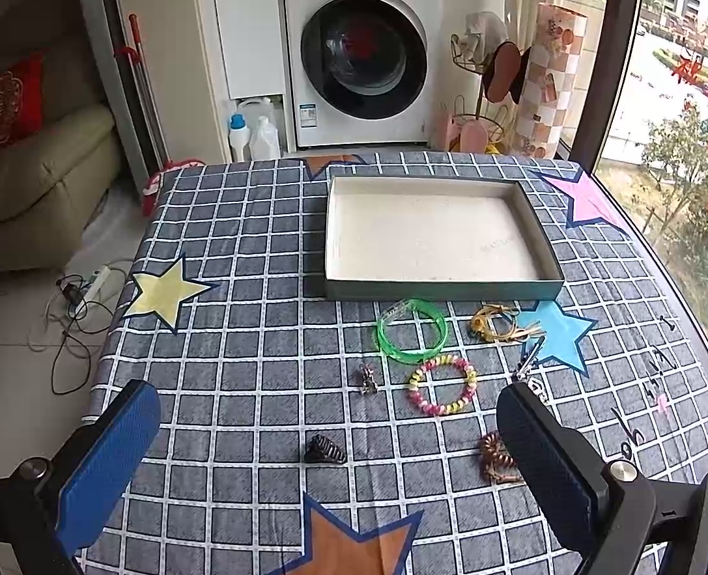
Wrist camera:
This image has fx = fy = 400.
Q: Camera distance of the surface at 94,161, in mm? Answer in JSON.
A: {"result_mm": 1098}
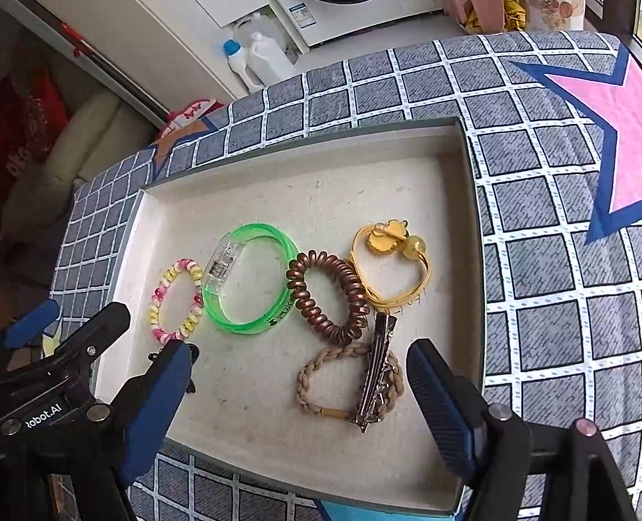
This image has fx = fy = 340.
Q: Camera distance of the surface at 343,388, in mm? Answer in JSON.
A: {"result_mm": 181}
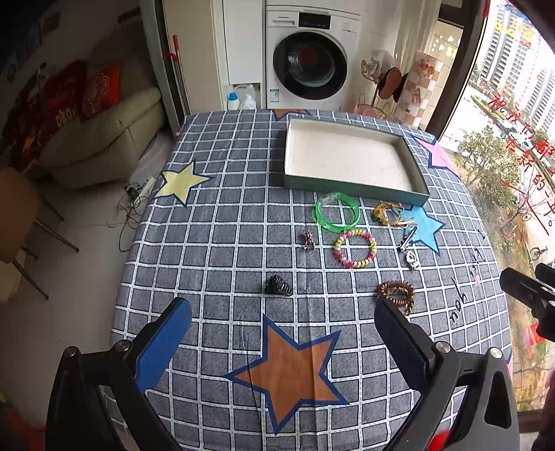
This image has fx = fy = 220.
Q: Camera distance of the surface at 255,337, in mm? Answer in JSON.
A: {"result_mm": 255}
